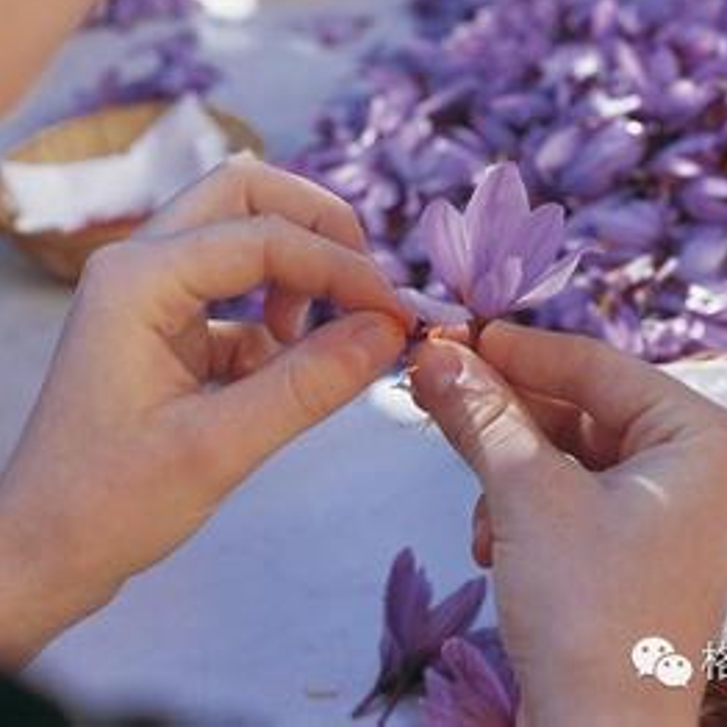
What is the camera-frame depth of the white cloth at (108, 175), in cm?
102.6
